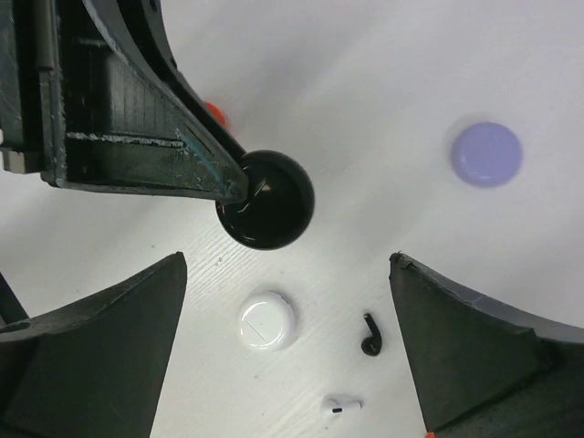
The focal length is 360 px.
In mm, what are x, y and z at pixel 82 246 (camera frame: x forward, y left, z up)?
(346, 205, -26)

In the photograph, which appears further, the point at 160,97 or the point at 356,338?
the point at 356,338

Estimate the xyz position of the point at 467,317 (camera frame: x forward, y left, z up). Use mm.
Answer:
(85, -42, -23)

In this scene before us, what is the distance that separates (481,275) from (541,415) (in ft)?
0.77

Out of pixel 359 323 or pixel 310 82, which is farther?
pixel 310 82

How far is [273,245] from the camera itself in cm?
17.2

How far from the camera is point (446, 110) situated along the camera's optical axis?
0.29m

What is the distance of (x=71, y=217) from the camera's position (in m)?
0.35

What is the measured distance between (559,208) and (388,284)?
14.1cm

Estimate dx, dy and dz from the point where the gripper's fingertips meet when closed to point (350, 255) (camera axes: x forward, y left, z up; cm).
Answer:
(14.6, -5.1, -1.3)

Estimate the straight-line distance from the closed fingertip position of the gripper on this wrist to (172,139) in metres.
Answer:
0.07

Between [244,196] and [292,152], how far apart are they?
159 millimetres

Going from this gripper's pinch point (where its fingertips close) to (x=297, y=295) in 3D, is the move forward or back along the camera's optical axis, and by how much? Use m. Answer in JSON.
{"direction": "forward", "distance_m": 0.152}

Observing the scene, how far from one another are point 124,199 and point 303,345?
0.22 metres

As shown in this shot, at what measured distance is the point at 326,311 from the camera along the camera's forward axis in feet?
0.97

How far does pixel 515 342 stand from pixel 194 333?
0.953 ft

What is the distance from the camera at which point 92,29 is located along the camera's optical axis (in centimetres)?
14.5

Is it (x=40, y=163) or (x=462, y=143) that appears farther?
(x=462, y=143)

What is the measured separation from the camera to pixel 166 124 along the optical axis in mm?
155

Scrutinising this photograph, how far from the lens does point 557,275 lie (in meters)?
0.27

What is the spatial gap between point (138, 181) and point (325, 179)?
0.17 meters

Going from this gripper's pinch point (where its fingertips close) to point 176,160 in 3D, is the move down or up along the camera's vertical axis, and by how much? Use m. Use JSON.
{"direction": "up", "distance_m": 0.044}

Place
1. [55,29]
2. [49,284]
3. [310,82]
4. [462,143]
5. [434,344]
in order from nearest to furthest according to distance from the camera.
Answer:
1. [434,344]
2. [55,29]
3. [462,143]
4. [310,82]
5. [49,284]

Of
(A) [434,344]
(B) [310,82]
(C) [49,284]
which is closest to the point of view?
(A) [434,344]

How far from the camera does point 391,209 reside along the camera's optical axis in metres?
0.29

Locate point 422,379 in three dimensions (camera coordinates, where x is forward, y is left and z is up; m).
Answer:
(0.113, -0.042, -0.051)

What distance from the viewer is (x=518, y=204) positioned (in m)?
0.27
